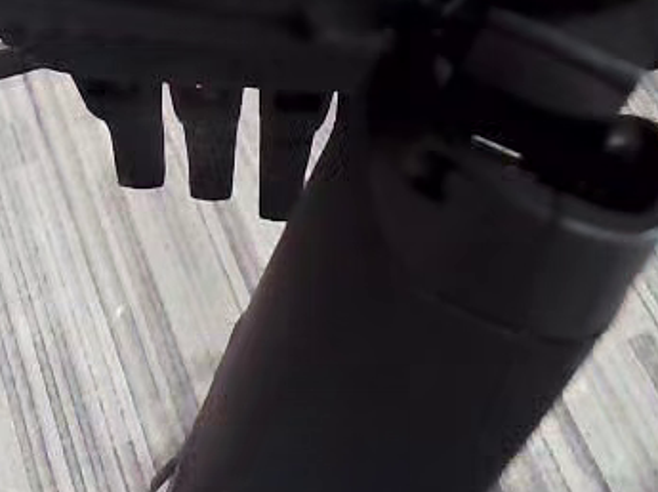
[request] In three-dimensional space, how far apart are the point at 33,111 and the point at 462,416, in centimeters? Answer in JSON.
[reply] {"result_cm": 72.9}
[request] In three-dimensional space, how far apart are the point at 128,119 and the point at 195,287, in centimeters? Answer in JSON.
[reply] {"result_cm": 52.9}
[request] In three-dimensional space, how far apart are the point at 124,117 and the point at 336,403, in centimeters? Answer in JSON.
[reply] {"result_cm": 7.1}
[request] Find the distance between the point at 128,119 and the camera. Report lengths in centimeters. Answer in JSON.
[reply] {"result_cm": 11.4}
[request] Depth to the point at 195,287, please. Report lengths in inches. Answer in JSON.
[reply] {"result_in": 24.7}
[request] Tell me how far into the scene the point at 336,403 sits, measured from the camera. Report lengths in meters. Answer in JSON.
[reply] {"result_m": 0.084}
